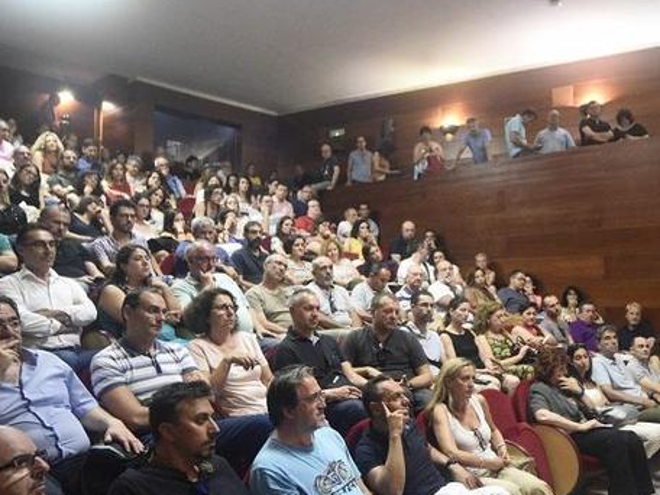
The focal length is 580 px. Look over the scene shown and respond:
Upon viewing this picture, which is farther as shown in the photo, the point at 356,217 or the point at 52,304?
the point at 356,217

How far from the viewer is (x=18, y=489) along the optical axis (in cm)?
140

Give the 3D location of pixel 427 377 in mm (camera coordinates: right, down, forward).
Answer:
(632, 828, 3606)

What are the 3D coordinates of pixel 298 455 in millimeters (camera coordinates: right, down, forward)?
(-105, 770, 2150)

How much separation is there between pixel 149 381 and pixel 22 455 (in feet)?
4.02

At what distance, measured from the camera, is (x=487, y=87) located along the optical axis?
8.75m

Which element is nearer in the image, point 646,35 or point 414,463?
point 414,463

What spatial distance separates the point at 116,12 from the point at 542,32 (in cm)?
520

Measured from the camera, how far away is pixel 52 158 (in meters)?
6.79

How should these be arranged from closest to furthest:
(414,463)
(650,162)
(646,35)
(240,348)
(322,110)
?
1. (414,463)
2. (240,348)
3. (650,162)
4. (646,35)
5. (322,110)

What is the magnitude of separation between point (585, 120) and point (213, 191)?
4.59 meters

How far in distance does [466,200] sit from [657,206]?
237 cm

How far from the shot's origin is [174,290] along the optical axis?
12.4 feet

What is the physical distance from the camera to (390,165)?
30.9 feet

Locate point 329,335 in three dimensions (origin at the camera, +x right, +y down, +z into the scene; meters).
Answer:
(0.01, 0.61, 4.05)

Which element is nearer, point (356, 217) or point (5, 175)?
point (5, 175)

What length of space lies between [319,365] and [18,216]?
2.41m

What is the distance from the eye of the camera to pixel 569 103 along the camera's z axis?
789cm

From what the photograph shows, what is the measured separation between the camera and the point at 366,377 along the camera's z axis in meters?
3.50

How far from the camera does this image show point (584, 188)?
6401 mm

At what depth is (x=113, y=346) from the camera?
2.70m

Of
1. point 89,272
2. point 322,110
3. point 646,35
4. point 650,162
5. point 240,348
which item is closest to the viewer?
point 240,348

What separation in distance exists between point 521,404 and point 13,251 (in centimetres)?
325
